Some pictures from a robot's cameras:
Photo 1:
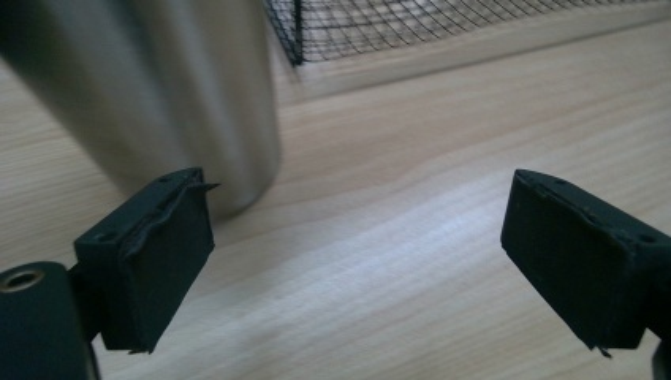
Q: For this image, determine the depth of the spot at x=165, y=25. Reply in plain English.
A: The camera's distance to the spot at x=165, y=25 comes out to 0.09 metres.
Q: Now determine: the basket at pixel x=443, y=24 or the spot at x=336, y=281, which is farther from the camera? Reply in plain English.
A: Between the basket at pixel x=443, y=24 and the spot at x=336, y=281, the more distant from the lens is the basket at pixel x=443, y=24.
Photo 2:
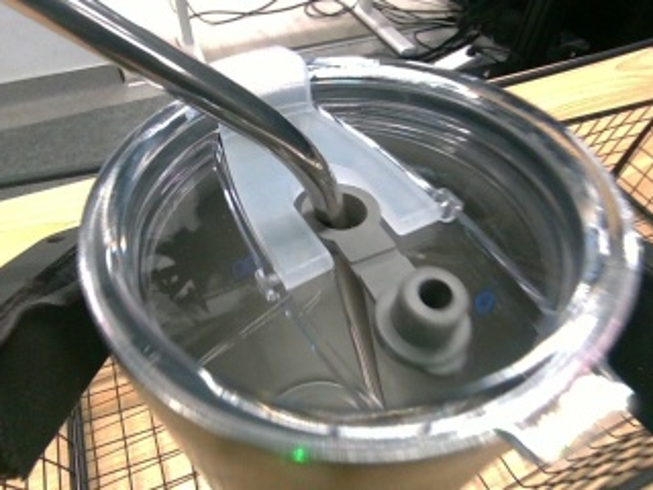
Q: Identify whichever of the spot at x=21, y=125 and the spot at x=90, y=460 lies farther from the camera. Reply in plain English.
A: Comparing the spot at x=21, y=125 with the spot at x=90, y=460, the object at greater depth is the spot at x=21, y=125.
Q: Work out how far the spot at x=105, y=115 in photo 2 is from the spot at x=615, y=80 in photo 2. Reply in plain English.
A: distance from the spot at x=105, y=115 in photo 2 to the spot at x=615, y=80 in photo 2 is roughly 1.46 metres
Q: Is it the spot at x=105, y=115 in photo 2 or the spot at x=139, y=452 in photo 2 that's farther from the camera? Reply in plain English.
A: Of the spot at x=105, y=115 in photo 2 and the spot at x=139, y=452 in photo 2, the one farther from the camera is the spot at x=105, y=115 in photo 2.
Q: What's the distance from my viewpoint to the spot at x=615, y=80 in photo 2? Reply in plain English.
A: The scene depth at the spot at x=615, y=80 in photo 2 is 0.42 metres.
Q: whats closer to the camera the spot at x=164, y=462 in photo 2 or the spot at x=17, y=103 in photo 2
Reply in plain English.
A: Between the spot at x=164, y=462 in photo 2 and the spot at x=17, y=103 in photo 2, the lens is nearest to the spot at x=164, y=462 in photo 2.
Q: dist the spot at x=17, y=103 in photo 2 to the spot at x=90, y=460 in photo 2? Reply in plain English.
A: The Euclidean distance from the spot at x=17, y=103 in photo 2 to the spot at x=90, y=460 in photo 2 measures 1.69 metres.
